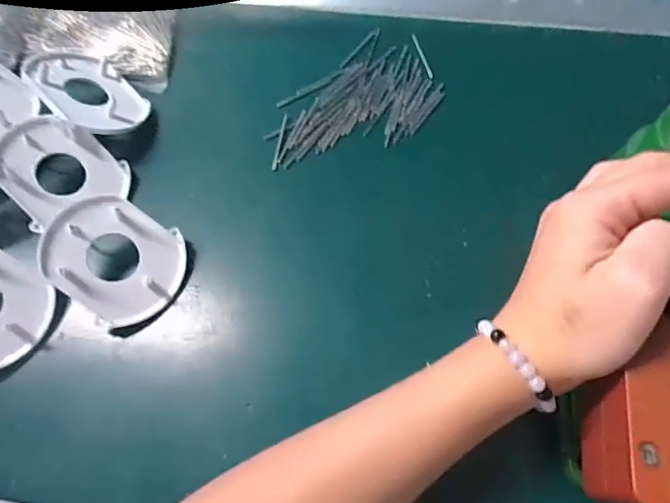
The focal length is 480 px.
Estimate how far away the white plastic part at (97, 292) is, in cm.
26.4
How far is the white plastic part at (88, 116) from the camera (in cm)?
31.2
